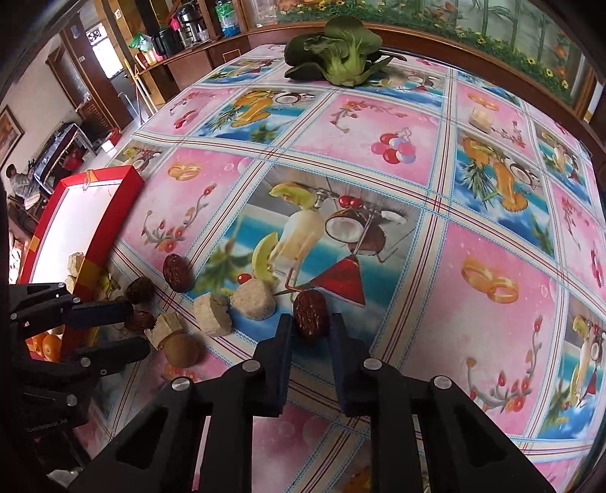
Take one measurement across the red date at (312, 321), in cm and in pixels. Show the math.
Real size: about 2.8 cm
Edge pixels: (307, 290), (315, 340)
Apparent size = sqrt((315 - 307)^2 + (340 - 290)^2) = 51 px
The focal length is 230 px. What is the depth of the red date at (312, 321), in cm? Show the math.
Distance = focal length * real size / apparent size = 230 * 2.8 / 51 = 12.6 cm
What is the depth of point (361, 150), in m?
0.183
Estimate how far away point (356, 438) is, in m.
0.100
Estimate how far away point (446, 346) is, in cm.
11.4
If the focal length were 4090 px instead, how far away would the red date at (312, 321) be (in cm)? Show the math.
Distance = focal length * real size / apparent size = 4090 * 2.8 / 51 = 224.5 cm
